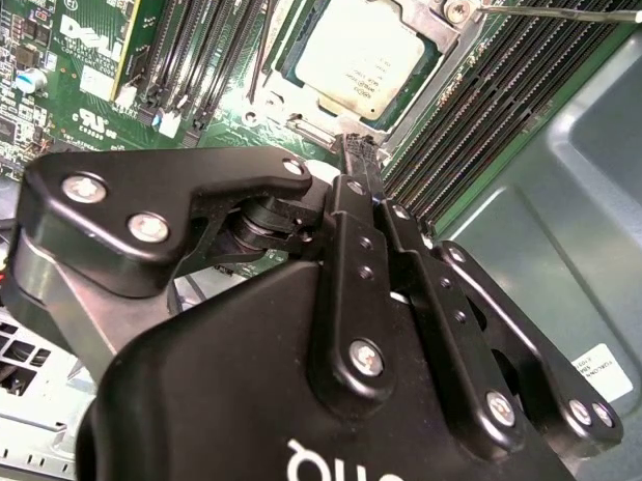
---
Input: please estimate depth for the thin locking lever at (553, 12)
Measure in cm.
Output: 11.9 cm.
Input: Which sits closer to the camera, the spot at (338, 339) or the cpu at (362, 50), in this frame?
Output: The spot at (338, 339).
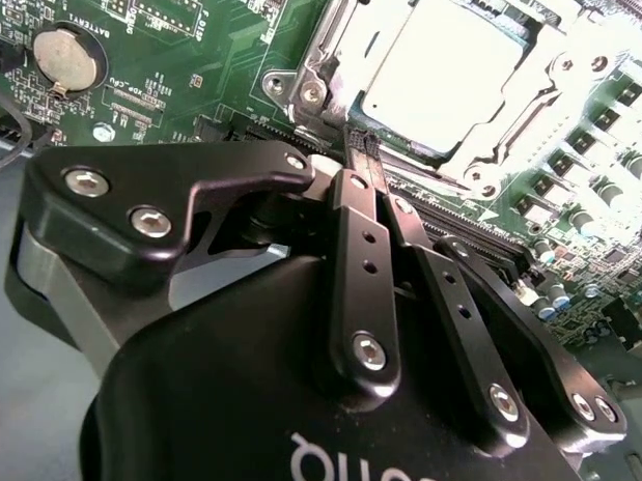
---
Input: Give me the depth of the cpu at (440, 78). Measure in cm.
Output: 13.3 cm.
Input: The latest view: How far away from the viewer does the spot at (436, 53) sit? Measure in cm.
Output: 12.8 cm.
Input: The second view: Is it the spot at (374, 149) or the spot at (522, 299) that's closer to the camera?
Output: The spot at (374, 149).
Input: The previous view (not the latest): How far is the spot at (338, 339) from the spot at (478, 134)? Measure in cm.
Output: 15.4 cm.
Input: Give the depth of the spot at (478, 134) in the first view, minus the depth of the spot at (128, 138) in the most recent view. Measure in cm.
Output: 3.1 cm.
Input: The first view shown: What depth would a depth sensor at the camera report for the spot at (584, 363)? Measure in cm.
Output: 12.8 cm.
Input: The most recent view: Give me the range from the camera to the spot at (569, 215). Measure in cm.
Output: 17.4 cm.
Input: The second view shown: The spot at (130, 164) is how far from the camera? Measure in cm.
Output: 8.3 cm.
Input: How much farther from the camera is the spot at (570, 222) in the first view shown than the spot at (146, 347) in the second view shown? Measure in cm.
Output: 9.5 cm.
